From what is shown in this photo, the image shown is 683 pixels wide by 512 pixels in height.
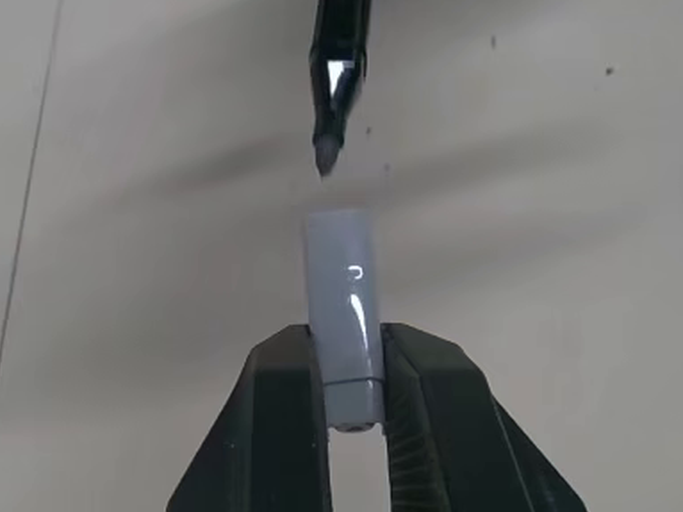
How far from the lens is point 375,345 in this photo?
96mm

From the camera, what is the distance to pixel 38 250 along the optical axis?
284 mm

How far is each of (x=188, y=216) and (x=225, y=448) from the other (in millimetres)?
199

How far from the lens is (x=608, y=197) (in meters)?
0.21

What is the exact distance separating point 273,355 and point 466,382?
0.02 m

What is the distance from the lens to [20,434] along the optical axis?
23.9 cm

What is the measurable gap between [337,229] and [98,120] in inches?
9.58

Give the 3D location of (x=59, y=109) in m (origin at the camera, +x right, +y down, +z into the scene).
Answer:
(-0.135, -0.070, 0.330)

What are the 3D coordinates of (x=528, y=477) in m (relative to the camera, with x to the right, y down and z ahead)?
(0.018, 0.021, 0.068)

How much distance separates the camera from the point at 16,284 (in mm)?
279

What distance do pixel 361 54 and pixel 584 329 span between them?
0.336 feet

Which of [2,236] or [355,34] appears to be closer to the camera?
[355,34]

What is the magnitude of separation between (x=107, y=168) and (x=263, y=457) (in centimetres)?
25.0

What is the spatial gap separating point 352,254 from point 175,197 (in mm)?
181

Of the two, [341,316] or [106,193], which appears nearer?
[341,316]

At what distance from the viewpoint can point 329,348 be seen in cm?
9.6

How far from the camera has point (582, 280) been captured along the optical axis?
19.5 centimetres

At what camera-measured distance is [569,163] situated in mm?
216

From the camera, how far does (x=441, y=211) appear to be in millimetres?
222

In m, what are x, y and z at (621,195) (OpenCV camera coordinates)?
(0.078, -0.017, 0.205)

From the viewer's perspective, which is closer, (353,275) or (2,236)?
(353,275)
